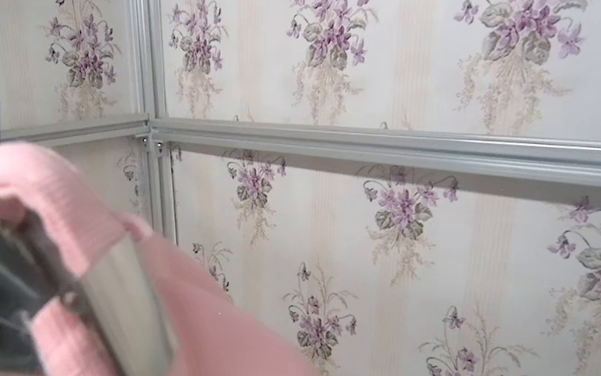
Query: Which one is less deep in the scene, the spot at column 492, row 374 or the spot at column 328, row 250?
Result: The spot at column 492, row 374
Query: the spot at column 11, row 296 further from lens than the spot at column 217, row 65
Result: No
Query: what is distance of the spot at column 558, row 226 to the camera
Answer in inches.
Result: 22.2 in
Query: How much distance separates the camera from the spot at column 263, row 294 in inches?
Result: 31.9 in
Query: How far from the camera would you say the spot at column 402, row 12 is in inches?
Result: 24.7 in
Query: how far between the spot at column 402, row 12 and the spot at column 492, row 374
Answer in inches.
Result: 15.1 in
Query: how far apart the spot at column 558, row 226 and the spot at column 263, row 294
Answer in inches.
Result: 16.0 in
